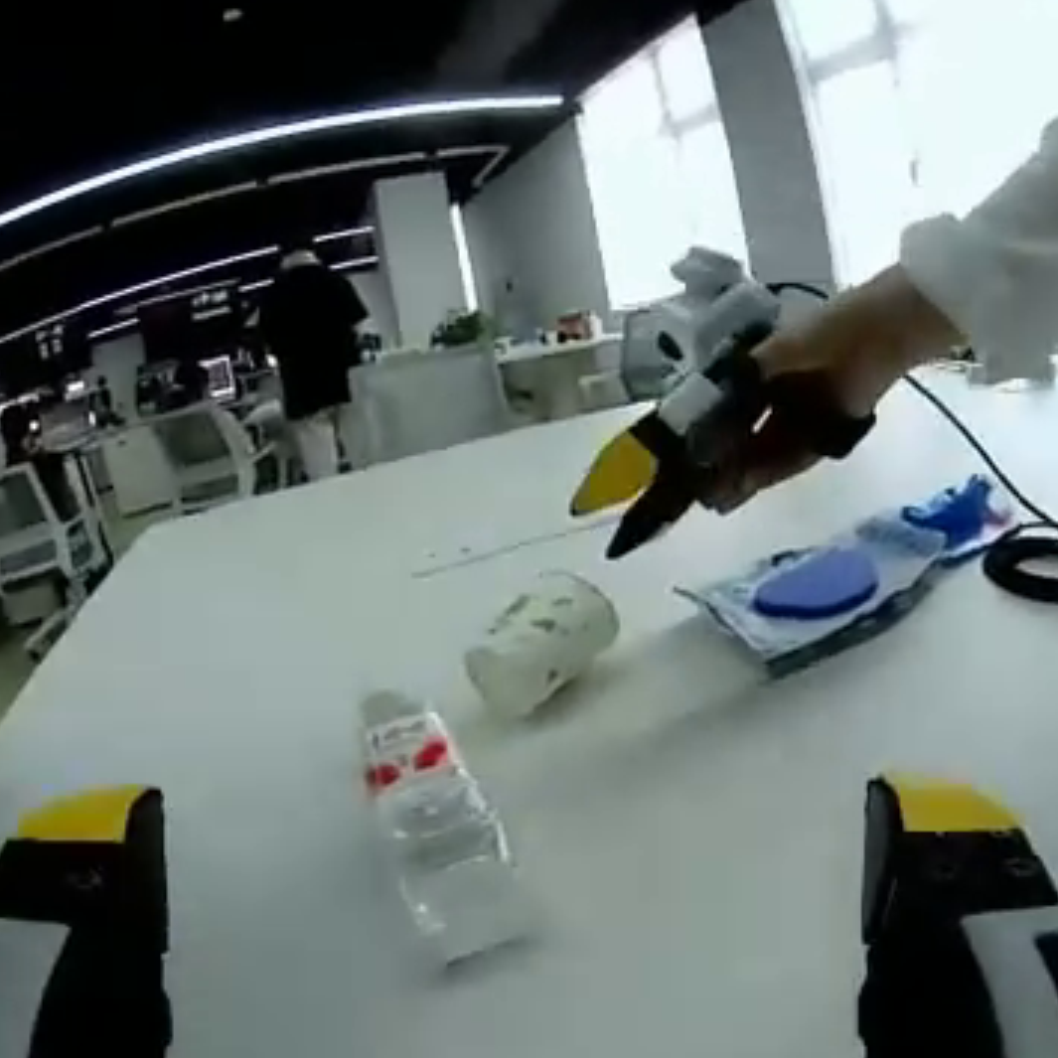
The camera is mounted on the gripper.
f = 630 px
> Estimate the white paper cup's real width, not how big it looks in the image. (in meters) Roughly is fine.
approximately 0.06 m
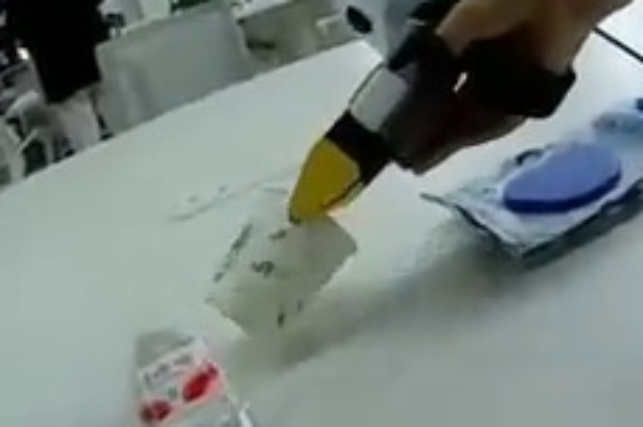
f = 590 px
> Estimate the paper cup at (273, 271)'s real width, not how big it looks in the image. (in meters) Roughly is fine.
approximately 0.08 m
